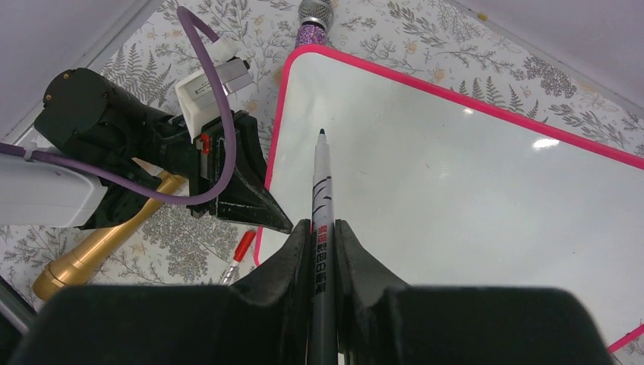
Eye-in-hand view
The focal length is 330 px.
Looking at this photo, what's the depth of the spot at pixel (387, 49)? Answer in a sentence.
The distance from the camera to the spot at pixel (387, 49) is 482 millimeters.
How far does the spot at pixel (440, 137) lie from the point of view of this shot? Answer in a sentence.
From the lens, the spot at pixel (440, 137) is about 250 millimeters away.
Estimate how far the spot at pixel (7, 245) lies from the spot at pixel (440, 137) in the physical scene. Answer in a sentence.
Going straight from the spot at pixel (440, 137) to the spot at pixel (7, 245) covers 579 millimeters.
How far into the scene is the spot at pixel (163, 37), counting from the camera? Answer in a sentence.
The image puts the spot at pixel (163, 37) at a depth of 507 millimeters.
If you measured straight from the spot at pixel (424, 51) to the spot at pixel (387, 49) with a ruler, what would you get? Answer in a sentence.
The direct distance between the spot at pixel (424, 51) and the spot at pixel (387, 49) works out to 53 millimeters.
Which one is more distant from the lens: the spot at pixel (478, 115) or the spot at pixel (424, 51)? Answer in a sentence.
Of the spot at pixel (478, 115) and the spot at pixel (424, 51), the one sitting further away is the spot at pixel (424, 51).
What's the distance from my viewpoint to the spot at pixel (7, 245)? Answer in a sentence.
The estimated depth of the spot at pixel (7, 245) from the camera is 452 millimeters.
